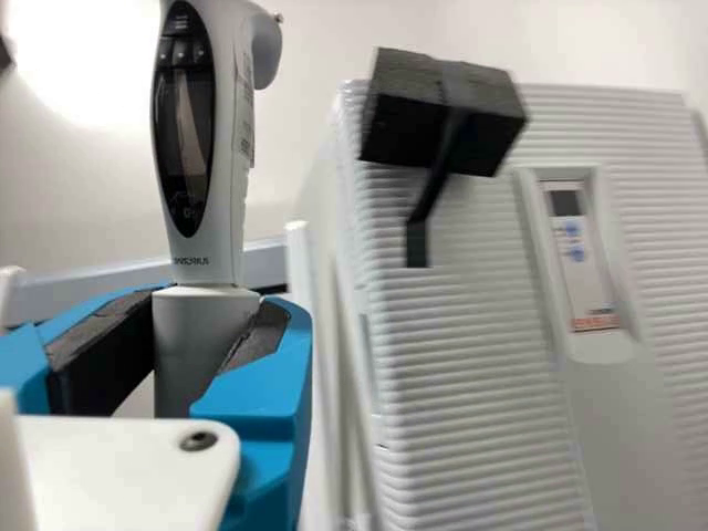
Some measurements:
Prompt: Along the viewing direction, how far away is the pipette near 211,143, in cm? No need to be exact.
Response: 11cm.

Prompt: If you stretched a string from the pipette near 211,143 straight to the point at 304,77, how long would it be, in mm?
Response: 962mm.

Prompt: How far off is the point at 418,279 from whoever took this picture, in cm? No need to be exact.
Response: 34cm.

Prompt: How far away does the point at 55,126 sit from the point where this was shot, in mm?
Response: 1041mm.

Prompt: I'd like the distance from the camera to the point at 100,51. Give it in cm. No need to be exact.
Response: 106cm.

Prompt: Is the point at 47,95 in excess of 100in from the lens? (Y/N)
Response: N.

